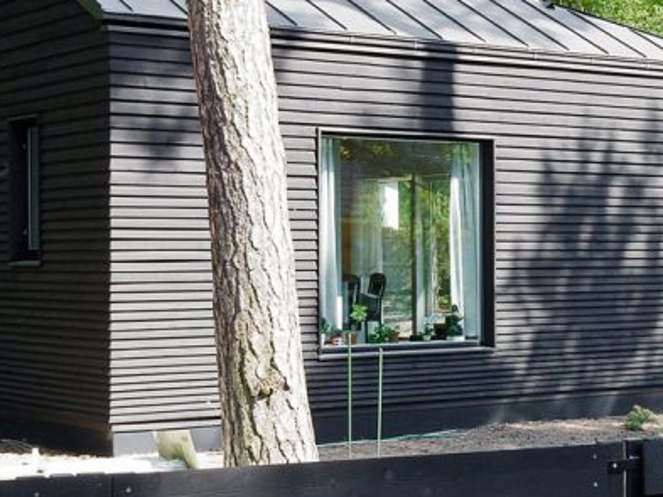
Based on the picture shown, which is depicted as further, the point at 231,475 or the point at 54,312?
the point at 54,312

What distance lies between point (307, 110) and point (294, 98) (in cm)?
14

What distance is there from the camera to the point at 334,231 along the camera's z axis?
1100cm

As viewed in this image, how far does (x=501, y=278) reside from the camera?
11.7 meters

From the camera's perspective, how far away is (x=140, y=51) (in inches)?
393

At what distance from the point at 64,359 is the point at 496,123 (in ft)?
13.0

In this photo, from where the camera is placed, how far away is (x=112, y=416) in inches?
392

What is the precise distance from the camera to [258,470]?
10.0ft

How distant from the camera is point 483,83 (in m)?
11.5

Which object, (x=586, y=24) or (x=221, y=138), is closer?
(x=221, y=138)

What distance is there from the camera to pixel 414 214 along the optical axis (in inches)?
449

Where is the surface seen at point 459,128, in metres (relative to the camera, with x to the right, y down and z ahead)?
(1.05, -0.99, 11.40)

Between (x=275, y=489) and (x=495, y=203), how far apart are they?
28.6ft

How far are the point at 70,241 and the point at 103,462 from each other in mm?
1694

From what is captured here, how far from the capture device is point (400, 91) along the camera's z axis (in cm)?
1109

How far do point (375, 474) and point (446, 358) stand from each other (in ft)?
27.1

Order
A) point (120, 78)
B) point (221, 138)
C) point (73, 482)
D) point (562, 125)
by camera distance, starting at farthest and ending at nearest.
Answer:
point (562, 125) → point (120, 78) → point (221, 138) → point (73, 482)

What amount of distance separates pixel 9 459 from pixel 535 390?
4330 millimetres

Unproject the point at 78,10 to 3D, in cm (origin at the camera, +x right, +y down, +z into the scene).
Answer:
(-185, -175, 1032)

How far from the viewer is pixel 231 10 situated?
6502mm

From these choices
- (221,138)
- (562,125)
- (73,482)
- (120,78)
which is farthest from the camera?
(562,125)

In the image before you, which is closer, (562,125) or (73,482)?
(73,482)

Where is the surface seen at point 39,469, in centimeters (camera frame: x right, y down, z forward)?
(-183, 139, 910)
